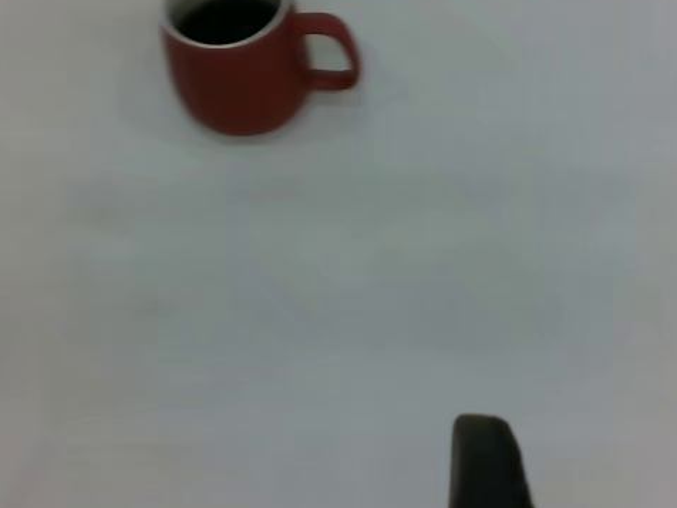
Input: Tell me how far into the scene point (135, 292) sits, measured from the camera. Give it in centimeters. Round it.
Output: 46 cm
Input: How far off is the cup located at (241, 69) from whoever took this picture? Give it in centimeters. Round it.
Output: 47 cm
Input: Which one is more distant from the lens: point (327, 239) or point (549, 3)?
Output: point (549, 3)
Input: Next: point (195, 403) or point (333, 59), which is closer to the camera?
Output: point (195, 403)
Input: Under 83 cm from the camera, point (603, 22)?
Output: yes
